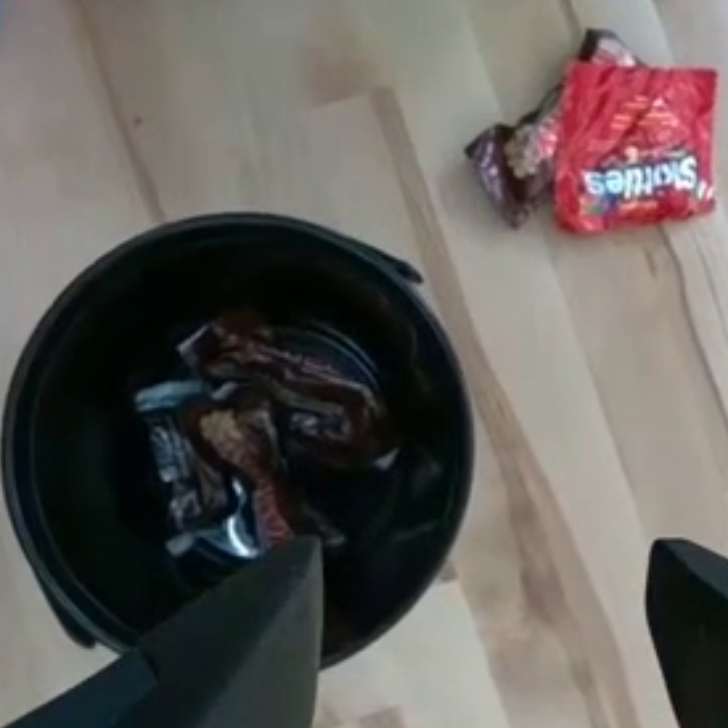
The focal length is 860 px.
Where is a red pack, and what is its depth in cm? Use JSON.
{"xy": [636, 157], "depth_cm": 38.7}
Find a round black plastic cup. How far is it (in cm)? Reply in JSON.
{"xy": [213, 263], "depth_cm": 30.0}
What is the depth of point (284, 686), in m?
0.085
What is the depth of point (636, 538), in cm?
39.8
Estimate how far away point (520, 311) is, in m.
0.395
